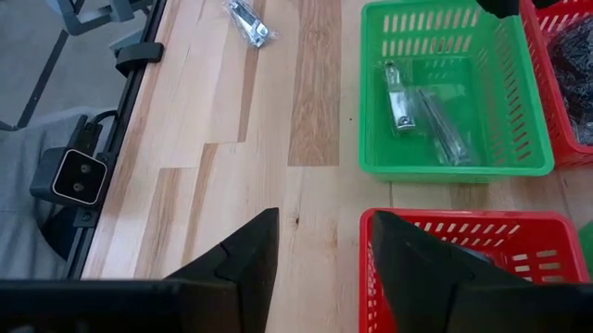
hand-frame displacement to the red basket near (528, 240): right 13 cm, down 5 cm and forward 6 cm
